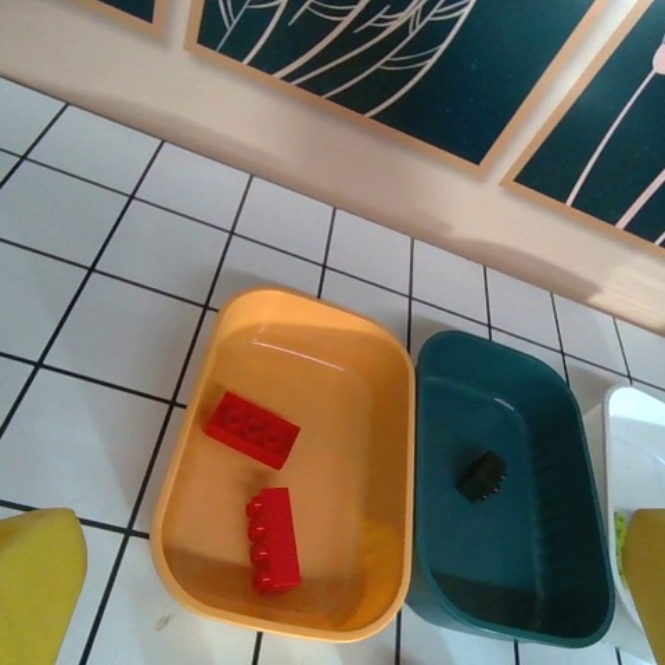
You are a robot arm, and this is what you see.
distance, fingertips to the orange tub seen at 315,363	39.4 centimetres
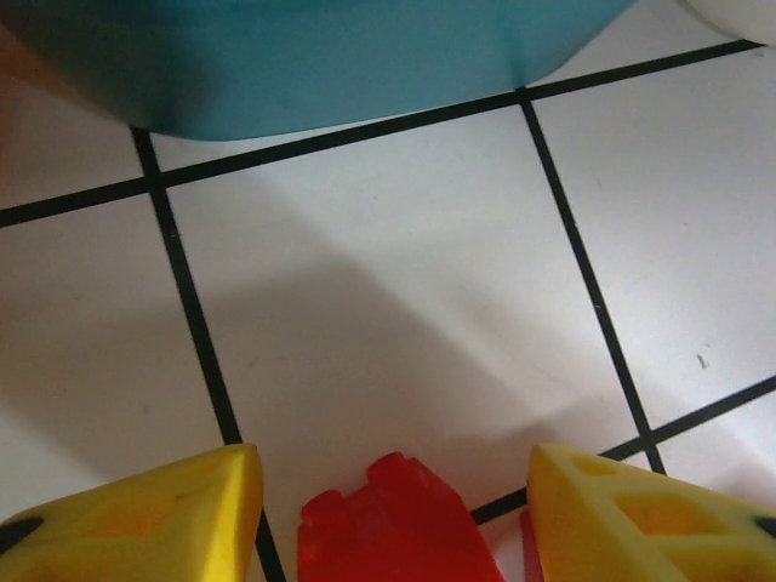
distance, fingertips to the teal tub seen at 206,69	7.7 centimetres
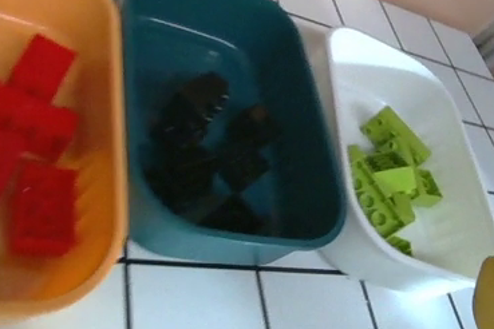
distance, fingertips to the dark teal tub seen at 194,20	40.3 centimetres
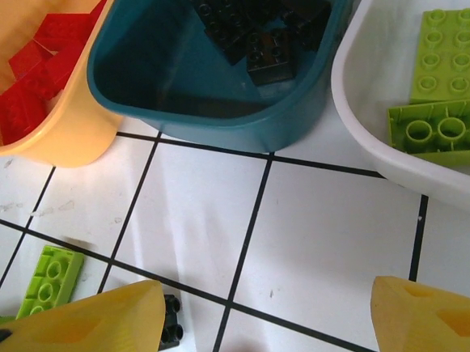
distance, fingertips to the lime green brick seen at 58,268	21.7 centimetres
